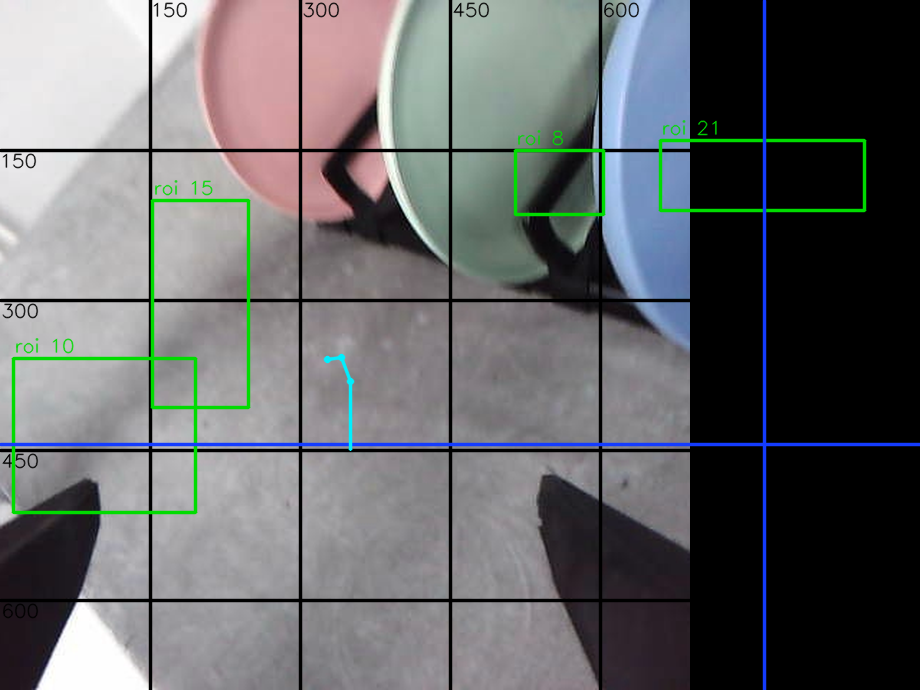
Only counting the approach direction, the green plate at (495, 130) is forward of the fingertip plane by 285 mm.
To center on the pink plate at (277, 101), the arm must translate left.
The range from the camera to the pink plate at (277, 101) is 478 mm.
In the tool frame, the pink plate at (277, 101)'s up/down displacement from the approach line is 65 mm up.
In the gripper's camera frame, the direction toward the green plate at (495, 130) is up.
